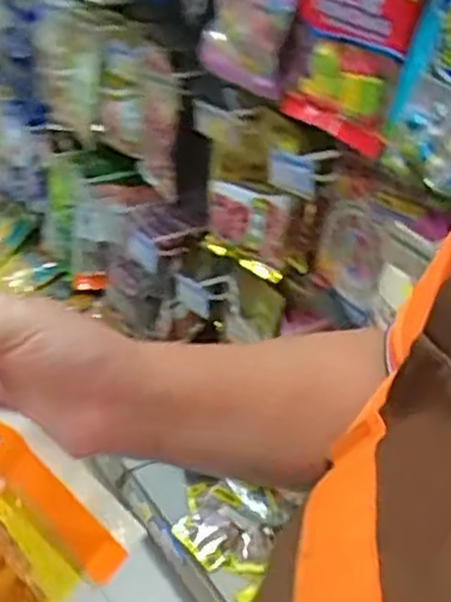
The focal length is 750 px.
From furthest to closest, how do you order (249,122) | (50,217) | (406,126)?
(50,217) → (249,122) → (406,126)

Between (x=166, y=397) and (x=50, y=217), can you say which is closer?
(x=166, y=397)

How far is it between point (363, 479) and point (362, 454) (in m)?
0.017

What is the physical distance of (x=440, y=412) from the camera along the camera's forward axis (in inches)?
10.81

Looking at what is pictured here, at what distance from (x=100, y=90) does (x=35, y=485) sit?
1.162 m

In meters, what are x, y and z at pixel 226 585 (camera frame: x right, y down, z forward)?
(-0.001, 0.510, 1.358)

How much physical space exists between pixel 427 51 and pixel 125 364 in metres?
0.574

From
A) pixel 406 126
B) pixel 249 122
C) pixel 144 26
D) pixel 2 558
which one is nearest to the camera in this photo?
pixel 2 558

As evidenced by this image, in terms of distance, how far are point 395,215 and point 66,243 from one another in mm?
759

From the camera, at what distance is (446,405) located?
0.895 feet

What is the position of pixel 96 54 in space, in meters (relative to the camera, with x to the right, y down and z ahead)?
(-0.242, -0.457, 1.384)

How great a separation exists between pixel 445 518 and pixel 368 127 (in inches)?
27.43

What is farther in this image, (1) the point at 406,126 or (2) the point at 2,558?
(1) the point at 406,126

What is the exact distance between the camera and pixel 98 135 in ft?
4.783

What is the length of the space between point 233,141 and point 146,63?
10.94 inches

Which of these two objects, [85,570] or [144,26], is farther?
[144,26]

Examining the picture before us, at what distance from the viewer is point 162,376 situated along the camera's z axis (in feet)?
1.281

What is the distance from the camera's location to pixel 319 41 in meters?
0.893

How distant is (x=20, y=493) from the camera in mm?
356

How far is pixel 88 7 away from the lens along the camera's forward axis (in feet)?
4.463

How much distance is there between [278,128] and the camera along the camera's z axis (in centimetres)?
105.9

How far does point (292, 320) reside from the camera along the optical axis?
116.4 cm

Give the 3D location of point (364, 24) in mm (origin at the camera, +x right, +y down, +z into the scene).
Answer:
(157, -313, 859)
